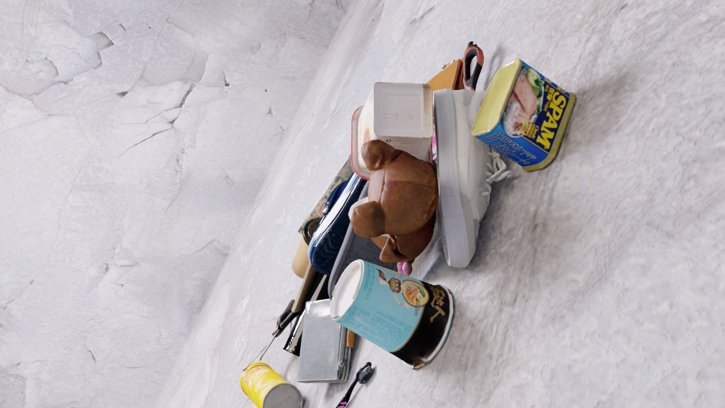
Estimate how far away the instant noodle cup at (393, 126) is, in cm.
70.1
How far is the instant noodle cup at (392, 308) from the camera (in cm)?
63.0
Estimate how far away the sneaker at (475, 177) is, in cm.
65.7
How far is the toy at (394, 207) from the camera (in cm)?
65.5
